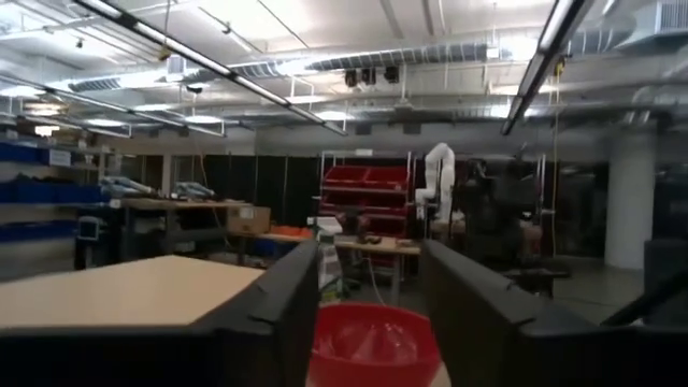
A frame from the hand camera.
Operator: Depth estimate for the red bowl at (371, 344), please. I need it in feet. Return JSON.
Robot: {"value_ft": 2.1}
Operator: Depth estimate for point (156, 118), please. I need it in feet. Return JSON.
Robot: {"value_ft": 18.6}
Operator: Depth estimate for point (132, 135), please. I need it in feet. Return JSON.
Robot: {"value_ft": 18.5}
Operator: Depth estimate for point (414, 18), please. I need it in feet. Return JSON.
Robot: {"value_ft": 10.5}
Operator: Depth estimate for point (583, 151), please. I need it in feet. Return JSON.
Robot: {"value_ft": 15.2}
